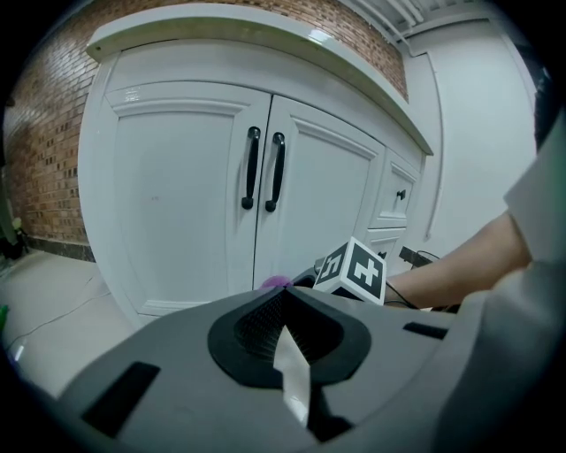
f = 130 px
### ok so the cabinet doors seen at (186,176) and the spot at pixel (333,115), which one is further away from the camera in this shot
The spot at pixel (333,115)

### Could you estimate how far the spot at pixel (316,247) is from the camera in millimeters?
284 millimeters

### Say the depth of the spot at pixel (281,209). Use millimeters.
224 millimeters

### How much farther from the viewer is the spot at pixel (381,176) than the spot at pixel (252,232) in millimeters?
62 millimeters

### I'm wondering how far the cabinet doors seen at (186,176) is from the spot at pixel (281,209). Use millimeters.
156 millimeters

